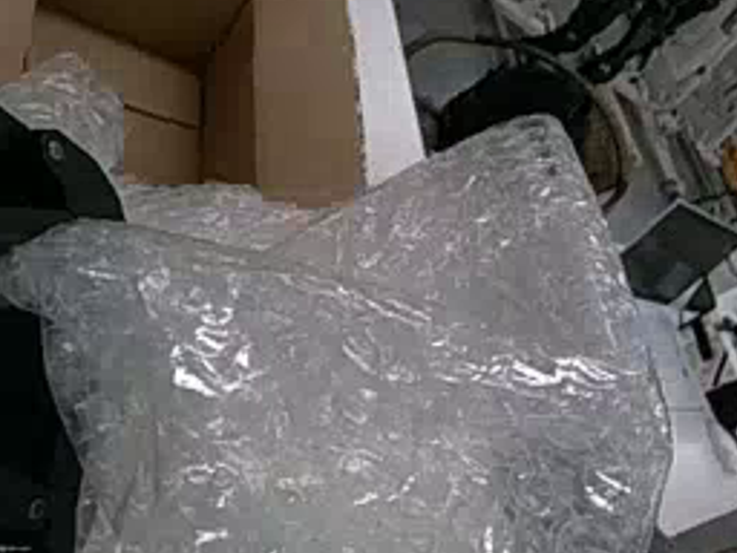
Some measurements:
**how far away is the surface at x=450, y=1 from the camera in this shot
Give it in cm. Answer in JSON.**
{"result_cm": 316}

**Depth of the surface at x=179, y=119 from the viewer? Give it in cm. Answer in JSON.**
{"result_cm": 57}

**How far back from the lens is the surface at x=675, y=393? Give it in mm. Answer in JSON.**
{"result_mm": 1189}

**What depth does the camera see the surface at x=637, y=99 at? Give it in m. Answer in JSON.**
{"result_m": 4.14}

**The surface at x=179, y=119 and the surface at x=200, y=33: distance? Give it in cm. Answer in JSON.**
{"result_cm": 8}

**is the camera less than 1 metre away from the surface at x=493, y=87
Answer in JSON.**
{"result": false}

